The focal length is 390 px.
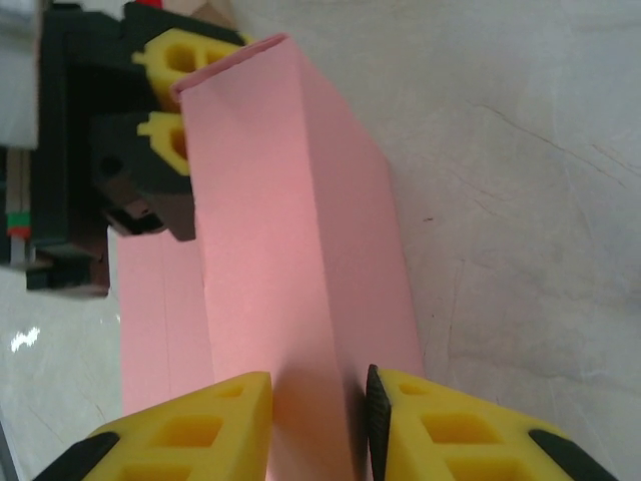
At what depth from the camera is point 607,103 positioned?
0.509ft

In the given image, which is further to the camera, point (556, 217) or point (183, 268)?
point (183, 268)

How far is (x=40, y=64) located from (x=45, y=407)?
0.892 feet

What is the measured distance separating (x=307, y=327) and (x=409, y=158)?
0.122 metres

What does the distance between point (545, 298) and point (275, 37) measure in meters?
0.138

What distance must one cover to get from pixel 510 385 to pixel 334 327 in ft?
0.353

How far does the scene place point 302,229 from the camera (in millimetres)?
96

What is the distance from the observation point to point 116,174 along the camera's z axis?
0.111 metres

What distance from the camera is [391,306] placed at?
14.3cm

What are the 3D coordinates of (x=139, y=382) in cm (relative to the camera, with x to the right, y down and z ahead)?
(-10.7, 8.5, 23.8)

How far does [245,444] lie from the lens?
0.063 meters

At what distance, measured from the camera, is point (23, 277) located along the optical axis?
0.314 metres

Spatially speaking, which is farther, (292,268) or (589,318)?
(589,318)

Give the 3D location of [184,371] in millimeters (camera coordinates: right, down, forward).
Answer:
(-74, 73, 222)

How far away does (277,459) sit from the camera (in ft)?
0.299

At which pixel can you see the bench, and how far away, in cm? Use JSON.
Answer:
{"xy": [521, 200], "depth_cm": 16.5}

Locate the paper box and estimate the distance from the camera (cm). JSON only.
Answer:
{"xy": [290, 230], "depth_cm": 9.7}

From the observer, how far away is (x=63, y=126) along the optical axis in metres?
0.105
